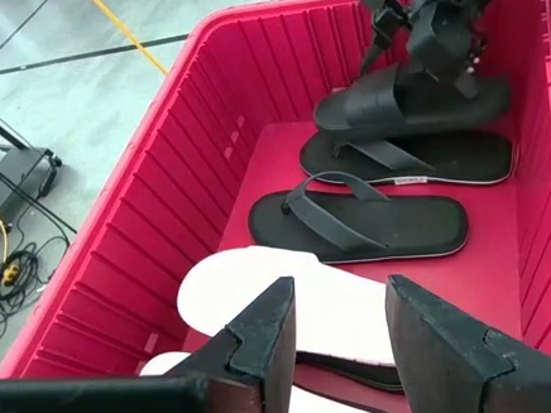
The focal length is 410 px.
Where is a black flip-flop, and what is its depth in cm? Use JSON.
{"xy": [359, 226], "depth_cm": 53.4}
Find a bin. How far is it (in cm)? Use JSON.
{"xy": [272, 53], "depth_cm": 57.8}
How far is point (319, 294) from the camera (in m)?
0.425
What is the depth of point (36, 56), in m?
3.674
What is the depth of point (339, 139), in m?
0.574
